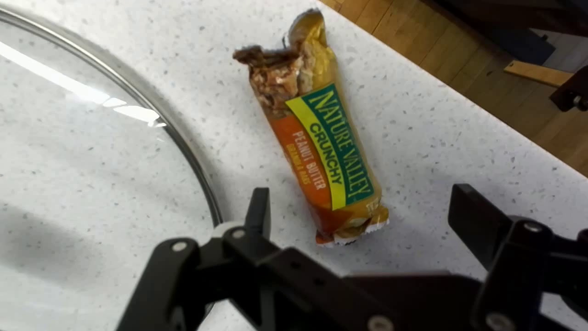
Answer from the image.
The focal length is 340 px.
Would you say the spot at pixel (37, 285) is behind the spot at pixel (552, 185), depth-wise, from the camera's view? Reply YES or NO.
YES
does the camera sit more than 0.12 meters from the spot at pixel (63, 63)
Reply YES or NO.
YES
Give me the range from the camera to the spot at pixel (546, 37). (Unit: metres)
0.936 meters
